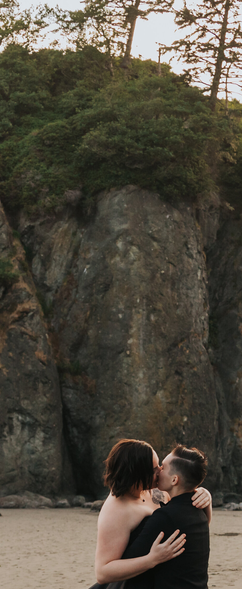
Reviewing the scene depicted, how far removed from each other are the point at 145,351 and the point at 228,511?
5.93 metres

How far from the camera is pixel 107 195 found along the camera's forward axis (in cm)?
2754

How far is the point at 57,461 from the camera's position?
80.7ft

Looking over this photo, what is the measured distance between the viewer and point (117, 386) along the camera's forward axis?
83.3 feet

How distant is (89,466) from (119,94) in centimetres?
1390

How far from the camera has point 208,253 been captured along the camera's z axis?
30474 millimetres

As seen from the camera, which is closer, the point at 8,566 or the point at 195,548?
the point at 195,548

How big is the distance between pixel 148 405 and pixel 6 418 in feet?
15.4

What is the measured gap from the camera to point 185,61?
103 ft

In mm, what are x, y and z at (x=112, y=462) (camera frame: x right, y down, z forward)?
(-37, 776, 3485)

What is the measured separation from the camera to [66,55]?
109 feet

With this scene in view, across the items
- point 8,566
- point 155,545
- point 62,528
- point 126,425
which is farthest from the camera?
point 126,425

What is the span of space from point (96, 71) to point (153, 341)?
1322cm

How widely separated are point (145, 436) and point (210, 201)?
10.0 m

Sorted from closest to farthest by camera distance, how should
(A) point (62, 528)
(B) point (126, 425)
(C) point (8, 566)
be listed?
1. (C) point (8, 566)
2. (A) point (62, 528)
3. (B) point (126, 425)

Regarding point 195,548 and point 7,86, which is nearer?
point 195,548

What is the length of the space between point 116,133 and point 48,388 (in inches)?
369

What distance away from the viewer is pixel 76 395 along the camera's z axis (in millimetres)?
25849

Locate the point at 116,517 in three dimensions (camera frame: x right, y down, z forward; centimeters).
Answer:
(-2, 102, 344)

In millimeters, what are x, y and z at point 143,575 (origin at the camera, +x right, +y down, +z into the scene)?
(102, 1277, 3397)

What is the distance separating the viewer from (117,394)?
2528 centimetres

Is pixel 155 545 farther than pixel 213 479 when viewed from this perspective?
No

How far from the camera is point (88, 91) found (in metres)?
30.7
